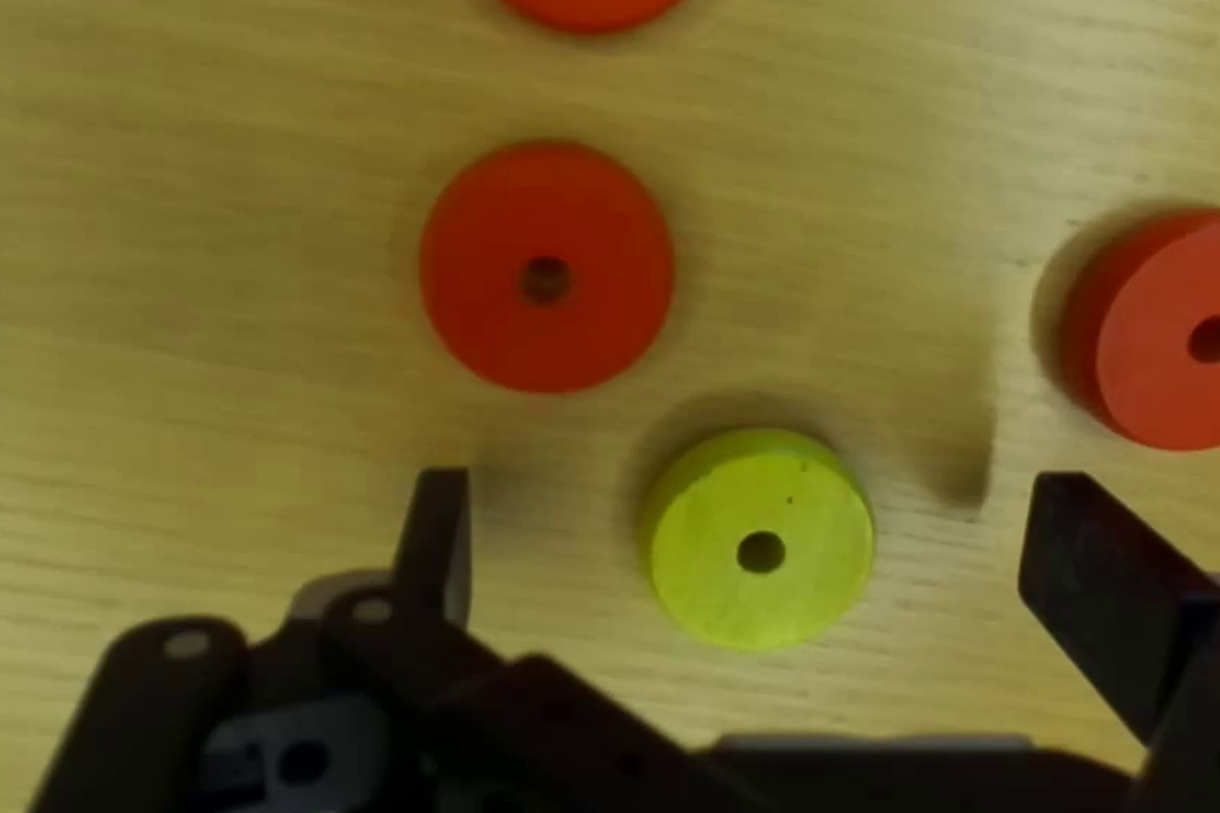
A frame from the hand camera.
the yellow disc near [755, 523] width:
3.5 centimetres
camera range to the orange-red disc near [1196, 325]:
15.5 centimetres
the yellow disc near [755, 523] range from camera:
16.2 centimetres
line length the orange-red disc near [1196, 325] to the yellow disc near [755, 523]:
7.1 centimetres
